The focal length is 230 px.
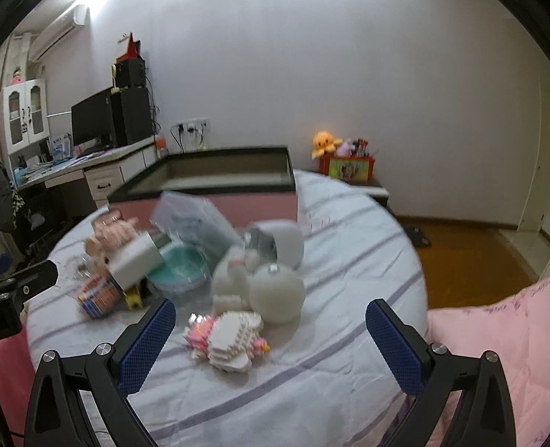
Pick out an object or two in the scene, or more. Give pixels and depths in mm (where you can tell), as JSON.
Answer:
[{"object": "white brick-built model", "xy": [233, 338], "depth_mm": 127}, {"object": "plush toy", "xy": [325, 142], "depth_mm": 1257}, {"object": "air conditioner", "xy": [57, 29]}, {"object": "pink quilt", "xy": [503, 338]}]

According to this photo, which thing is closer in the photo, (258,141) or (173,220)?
(173,220)

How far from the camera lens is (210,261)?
0.18m

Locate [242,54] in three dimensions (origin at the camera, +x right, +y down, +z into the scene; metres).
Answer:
(-0.194, -1.066, 1.131)

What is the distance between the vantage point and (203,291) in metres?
0.18

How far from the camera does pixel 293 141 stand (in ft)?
4.66

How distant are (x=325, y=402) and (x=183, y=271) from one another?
144 millimetres

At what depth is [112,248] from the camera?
0.551 feet

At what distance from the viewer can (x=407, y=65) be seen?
1078mm

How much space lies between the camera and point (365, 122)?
1.32 meters

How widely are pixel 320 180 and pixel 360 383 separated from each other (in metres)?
0.37

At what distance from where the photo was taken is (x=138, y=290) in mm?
172

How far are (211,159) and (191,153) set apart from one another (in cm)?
4.9

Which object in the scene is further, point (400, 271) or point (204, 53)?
point (204, 53)

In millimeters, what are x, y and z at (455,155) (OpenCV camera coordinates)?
(1446, -572, 1347)

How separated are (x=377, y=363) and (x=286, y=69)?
1.49m

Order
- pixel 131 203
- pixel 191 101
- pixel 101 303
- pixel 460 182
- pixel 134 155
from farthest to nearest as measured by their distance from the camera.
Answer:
1. pixel 460 182
2. pixel 191 101
3. pixel 134 155
4. pixel 131 203
5. pixel 101 303

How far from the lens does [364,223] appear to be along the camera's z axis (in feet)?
0.95
